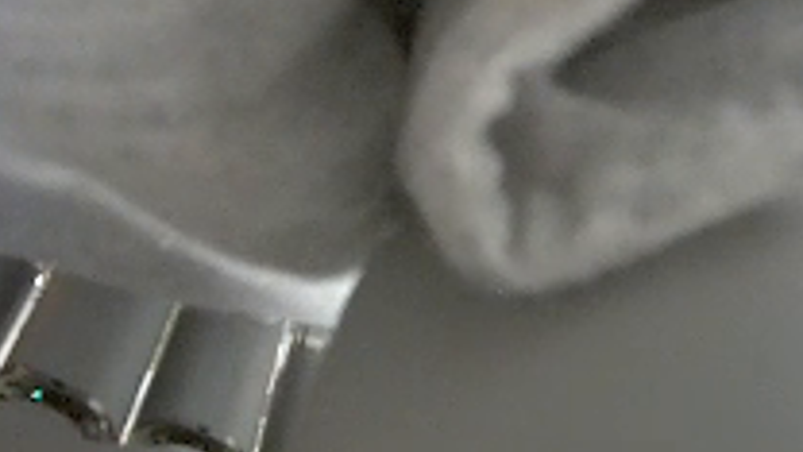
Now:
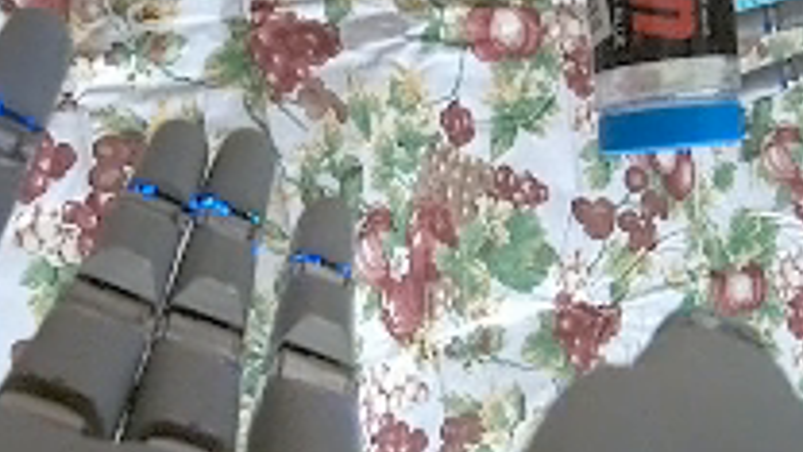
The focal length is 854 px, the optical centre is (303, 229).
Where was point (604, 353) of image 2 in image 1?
out of view
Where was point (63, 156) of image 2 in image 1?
out of view
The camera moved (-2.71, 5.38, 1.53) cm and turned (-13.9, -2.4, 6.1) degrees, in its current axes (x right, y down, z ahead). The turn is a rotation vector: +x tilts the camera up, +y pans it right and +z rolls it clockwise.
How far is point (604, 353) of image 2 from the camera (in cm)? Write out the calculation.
Match in image 1: out of view, so can't triangulate
Estimated depth ≈ 90.9 cm
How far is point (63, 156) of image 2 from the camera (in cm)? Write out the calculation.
Match in image 1: out of view, so can't triangulate
Estimated depth ≈ 68.7 cm
